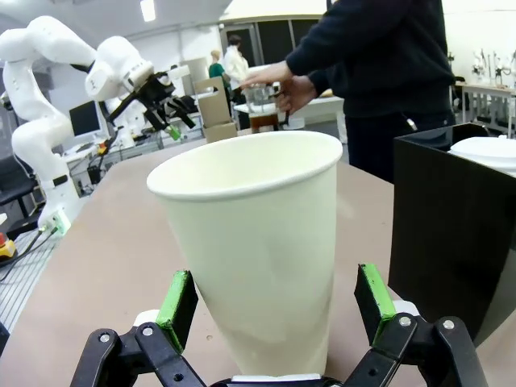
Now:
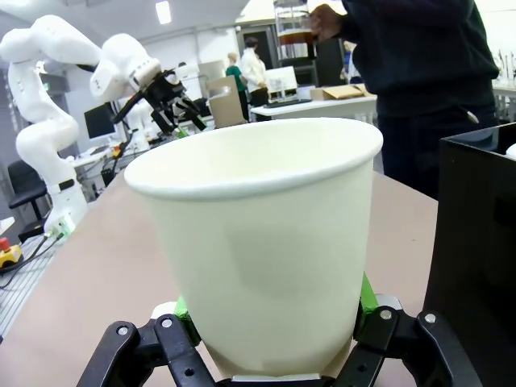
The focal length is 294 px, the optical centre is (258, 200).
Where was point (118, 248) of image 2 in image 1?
[120, 237]
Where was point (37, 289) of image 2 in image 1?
[44, 276]
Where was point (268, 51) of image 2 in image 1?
[250, 48]
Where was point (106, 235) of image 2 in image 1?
[106, 225]
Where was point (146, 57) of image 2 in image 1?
[139, 59]
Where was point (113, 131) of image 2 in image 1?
[98, 128]
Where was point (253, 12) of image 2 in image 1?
[237, 10]
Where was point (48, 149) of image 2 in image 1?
[43, 146]
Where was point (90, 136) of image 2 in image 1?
[75, 133]
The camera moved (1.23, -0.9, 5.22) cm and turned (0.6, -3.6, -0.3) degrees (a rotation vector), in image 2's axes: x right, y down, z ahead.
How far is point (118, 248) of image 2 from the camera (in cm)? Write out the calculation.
Same point in image 1: (120, 237)
Lens distortion: too large to triangulate
Estimated depth: about 41.4 cm
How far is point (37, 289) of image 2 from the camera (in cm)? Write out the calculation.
Same point in image 1: (44, 276)
Lens distortion: too large to triangulate
Estimated depth: about 33.3 cm
